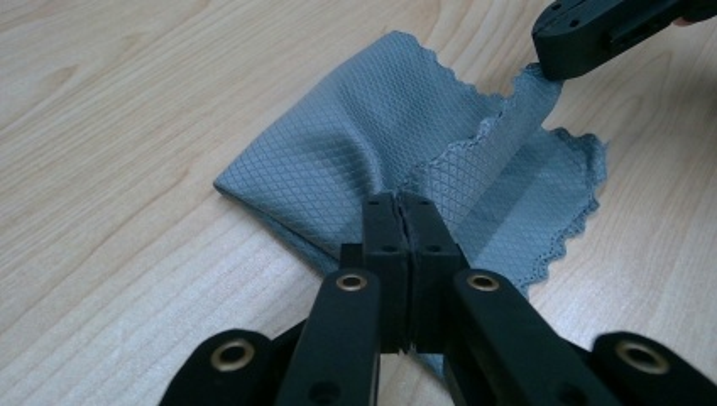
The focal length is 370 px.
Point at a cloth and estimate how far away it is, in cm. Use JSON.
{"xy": [355, 153], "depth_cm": 13.8}
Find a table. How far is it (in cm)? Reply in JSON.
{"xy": [127, 170], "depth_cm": 15.5}
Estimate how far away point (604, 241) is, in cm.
14.7
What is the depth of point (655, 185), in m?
0.16
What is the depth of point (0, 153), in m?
0.16
